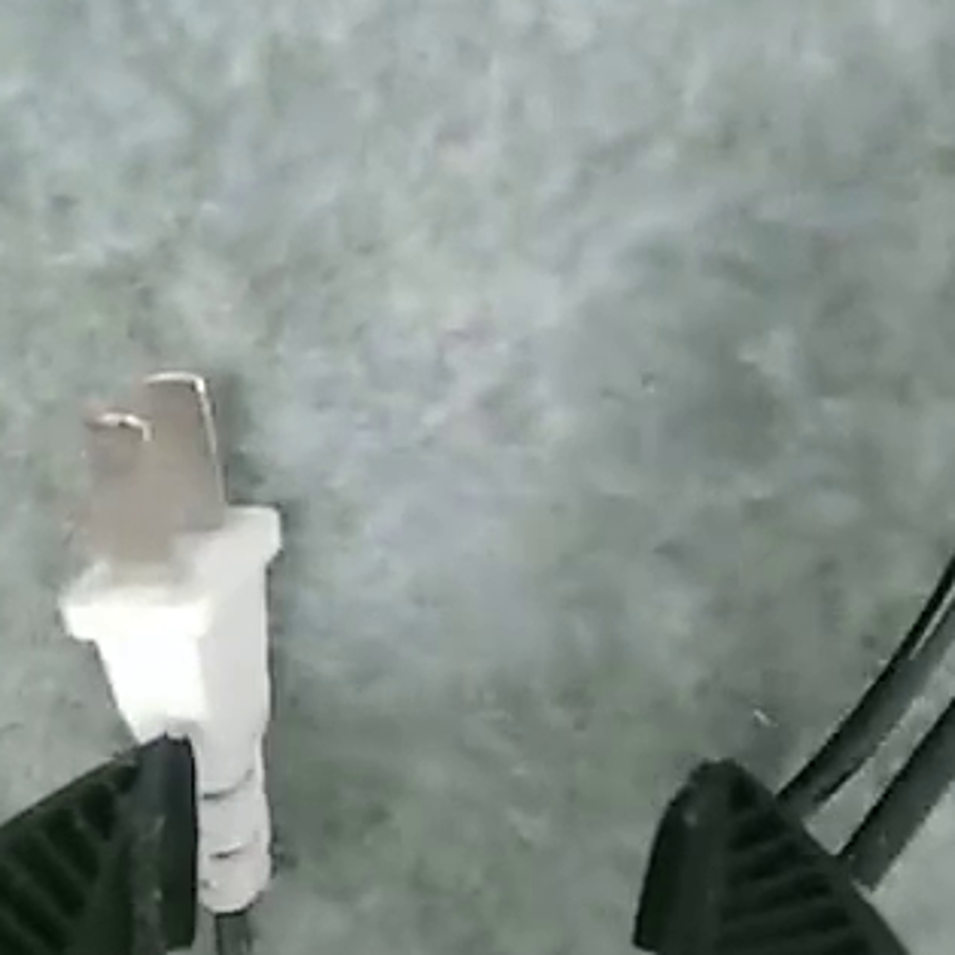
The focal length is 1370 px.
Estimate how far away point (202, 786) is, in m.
0.13
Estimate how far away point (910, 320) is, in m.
0.15
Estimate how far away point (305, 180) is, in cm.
13.5
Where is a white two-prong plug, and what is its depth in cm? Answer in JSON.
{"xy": [165, 600], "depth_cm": 12.8}
